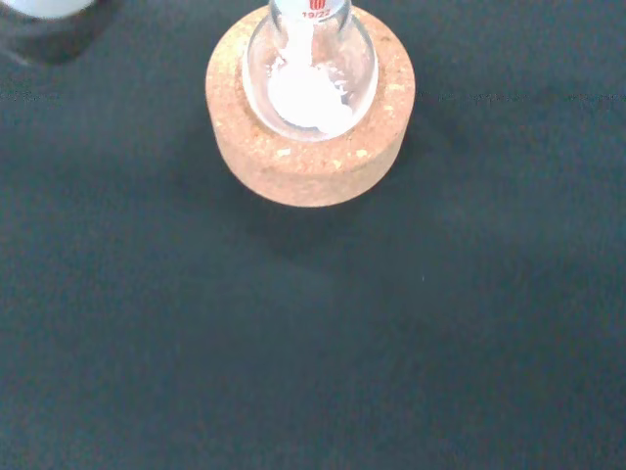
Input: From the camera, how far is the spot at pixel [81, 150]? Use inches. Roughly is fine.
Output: 10in
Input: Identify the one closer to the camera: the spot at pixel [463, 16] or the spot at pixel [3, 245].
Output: the spot at pixel [3, 245]
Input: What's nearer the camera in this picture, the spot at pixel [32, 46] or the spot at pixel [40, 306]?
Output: the spot at pixel [40, 306]
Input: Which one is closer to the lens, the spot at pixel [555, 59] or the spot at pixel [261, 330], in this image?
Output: the spot at pixel [261, 330]
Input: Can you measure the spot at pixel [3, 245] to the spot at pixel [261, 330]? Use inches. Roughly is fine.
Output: 4in
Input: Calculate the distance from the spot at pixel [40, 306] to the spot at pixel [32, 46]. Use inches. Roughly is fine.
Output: 5in
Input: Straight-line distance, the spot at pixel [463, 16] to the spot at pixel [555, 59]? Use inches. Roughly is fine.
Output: 2in
